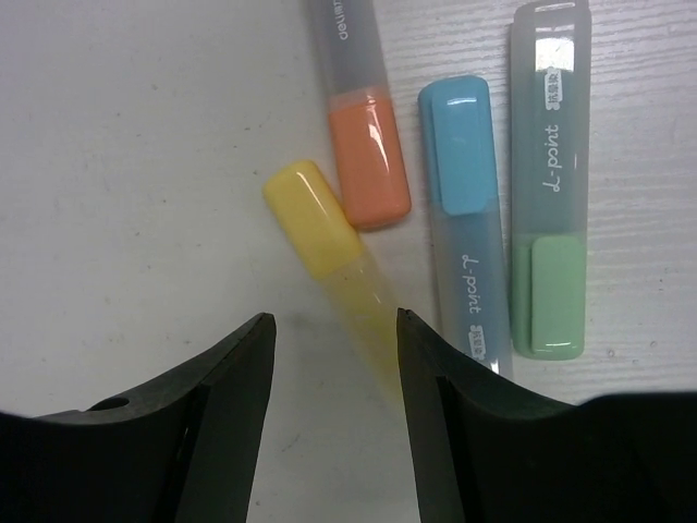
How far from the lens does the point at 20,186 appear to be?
200mm

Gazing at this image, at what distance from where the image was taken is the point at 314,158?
0.548 feet

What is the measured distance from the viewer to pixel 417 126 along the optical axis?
0.514 ft

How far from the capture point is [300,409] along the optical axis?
0.189 m

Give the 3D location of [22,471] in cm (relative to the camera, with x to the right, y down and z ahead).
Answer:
(-3.1, 2.0, 4.0)

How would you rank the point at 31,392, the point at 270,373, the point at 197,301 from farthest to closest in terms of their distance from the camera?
the point at 31,392 > the point at 197,301 > the point at 270,373

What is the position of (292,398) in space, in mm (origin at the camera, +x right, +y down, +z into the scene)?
(-26, 59, 189)

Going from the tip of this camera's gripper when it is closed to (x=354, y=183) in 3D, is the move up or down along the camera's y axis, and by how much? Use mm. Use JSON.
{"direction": "up", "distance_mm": 47}

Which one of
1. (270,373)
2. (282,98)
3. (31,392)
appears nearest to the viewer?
(270,373)

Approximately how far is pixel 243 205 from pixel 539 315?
0.393 feet

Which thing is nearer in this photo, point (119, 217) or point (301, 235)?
point (301, 235)

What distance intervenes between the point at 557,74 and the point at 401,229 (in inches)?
2.82

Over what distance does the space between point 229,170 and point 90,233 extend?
0.252ft

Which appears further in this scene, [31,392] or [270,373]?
[31,392]

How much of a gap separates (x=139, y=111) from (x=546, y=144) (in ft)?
0.523

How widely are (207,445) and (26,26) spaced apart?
20.6 cm

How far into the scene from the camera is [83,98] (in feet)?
0.606

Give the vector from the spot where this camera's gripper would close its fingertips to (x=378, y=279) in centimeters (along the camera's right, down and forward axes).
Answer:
(1.5, -1.4, 1.0)

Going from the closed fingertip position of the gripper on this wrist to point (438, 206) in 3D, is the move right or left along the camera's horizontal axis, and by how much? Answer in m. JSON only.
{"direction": "right", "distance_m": 0.035}

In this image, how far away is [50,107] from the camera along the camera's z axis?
189 mm

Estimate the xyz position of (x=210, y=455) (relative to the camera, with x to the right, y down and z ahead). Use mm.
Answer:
(-27, 36, 81)

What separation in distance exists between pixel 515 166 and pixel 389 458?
128 mm

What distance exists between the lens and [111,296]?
7.88 inches

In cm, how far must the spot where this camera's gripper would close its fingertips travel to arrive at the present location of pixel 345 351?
3.4

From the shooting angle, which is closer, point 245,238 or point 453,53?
point 453,53

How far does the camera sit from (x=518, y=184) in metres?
0.141

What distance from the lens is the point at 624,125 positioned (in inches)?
5.59
